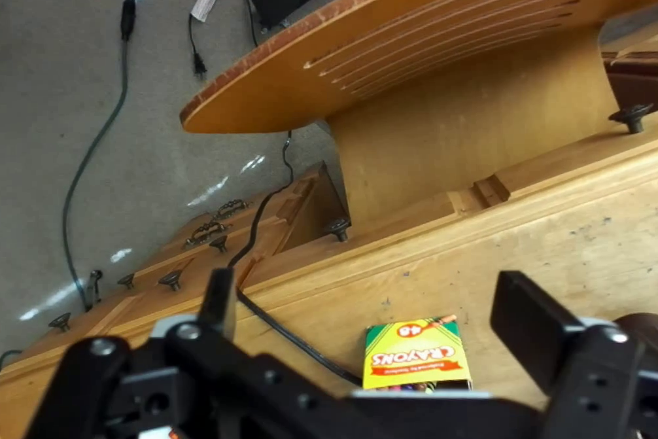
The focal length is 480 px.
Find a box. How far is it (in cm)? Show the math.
Pixel: (415, 353)
Endpoints: (364, 358), (464, 351)
Span in pixels = √((464 - 364)² + (358 - 351)²) = 100 px
Physical span ≈ 7.3 cm
Depth = focal length · physical span / span in pixels = 480 · 7.3 / 100 = 35.0 cm
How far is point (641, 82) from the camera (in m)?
0.637
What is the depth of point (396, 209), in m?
0.747
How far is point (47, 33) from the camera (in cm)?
119.7
